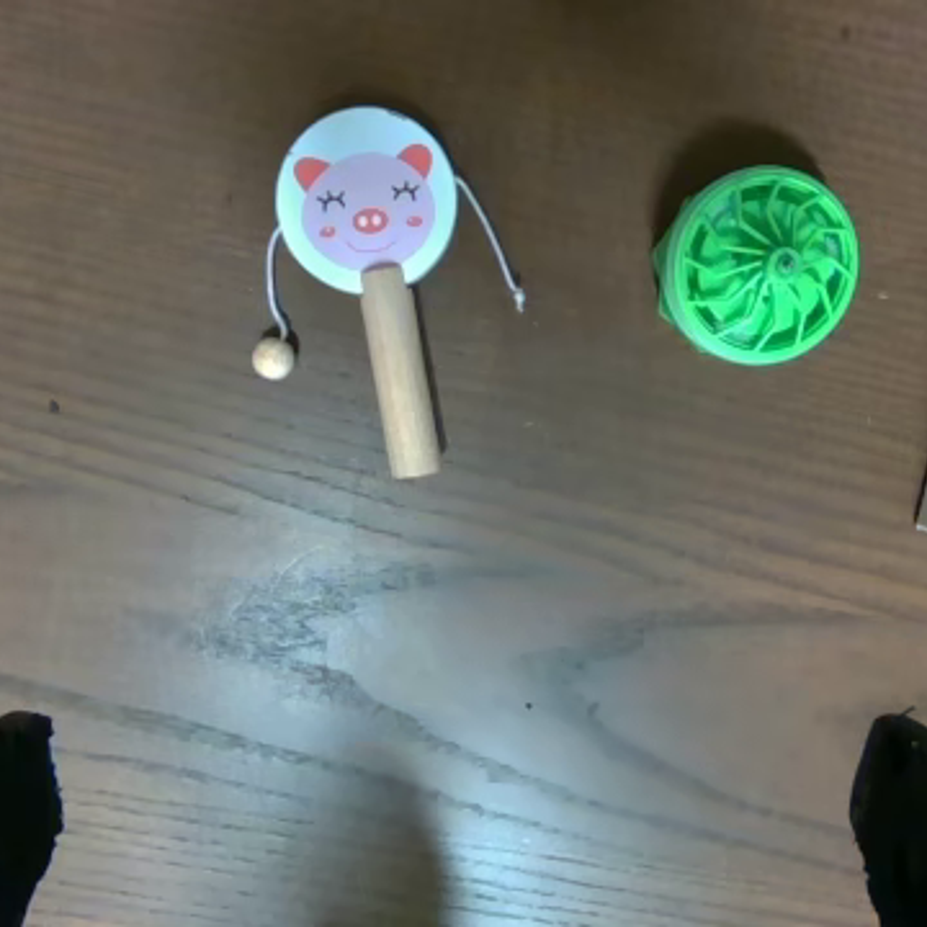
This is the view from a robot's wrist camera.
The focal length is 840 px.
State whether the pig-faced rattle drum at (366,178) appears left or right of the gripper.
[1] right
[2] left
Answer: 2
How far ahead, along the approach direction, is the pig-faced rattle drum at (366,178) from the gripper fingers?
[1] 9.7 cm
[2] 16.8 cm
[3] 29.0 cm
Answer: 2
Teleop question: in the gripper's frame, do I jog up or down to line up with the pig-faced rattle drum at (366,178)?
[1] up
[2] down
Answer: 1
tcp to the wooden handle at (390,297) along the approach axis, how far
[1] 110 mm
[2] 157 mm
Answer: 2
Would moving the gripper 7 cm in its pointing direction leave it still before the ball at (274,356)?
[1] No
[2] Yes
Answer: 2
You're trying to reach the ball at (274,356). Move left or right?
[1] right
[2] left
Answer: 2
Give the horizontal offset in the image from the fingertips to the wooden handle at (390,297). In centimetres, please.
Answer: Left 1.4 cm.
